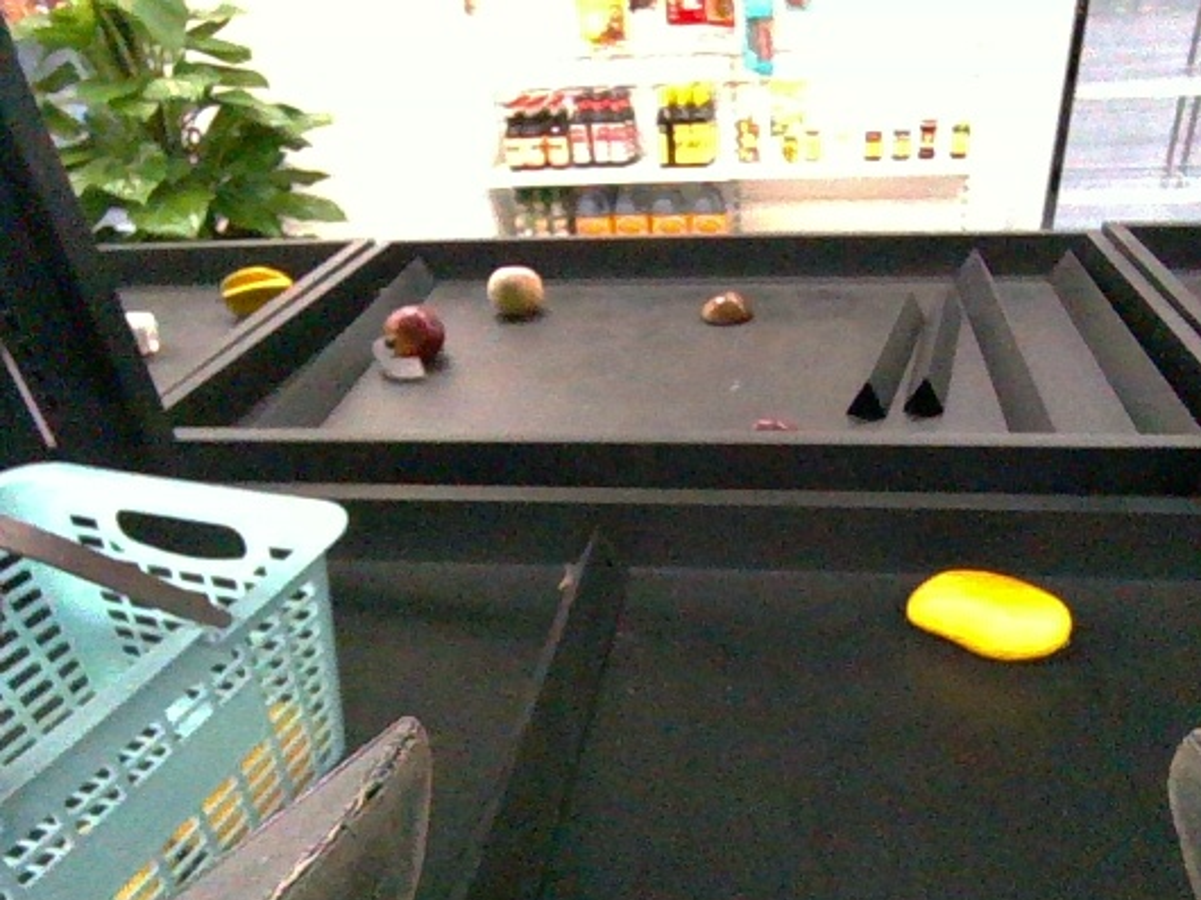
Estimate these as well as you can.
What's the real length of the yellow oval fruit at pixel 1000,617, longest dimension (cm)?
12.2 centimeters.

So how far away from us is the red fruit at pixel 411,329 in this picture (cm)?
124.5 centimeters.

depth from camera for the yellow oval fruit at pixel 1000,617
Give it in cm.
70.4 centimeters.

